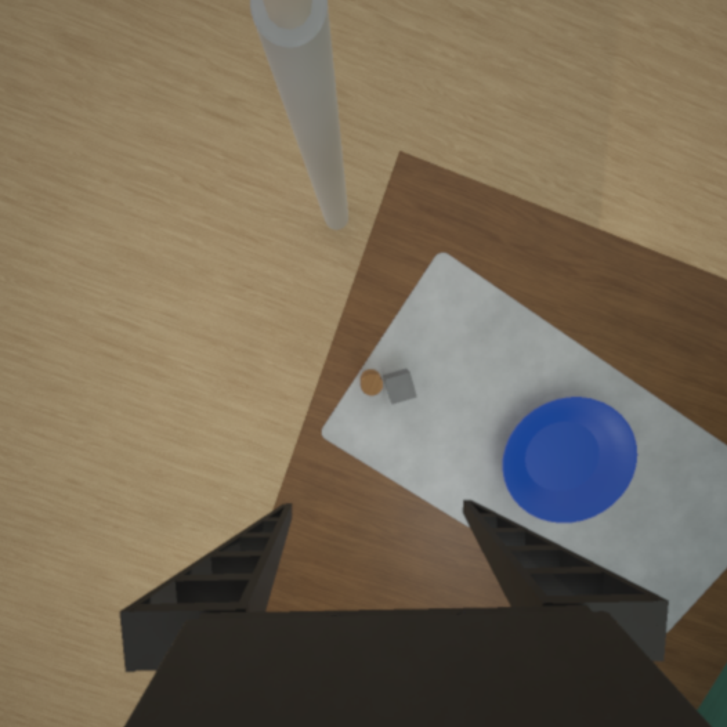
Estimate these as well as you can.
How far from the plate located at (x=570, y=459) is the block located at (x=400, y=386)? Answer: ~0.277 metres.
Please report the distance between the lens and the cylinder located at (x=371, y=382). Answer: ~0.447 metres.
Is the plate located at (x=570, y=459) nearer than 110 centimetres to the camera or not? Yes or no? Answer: Yes.
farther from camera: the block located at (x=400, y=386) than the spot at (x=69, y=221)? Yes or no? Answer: No.
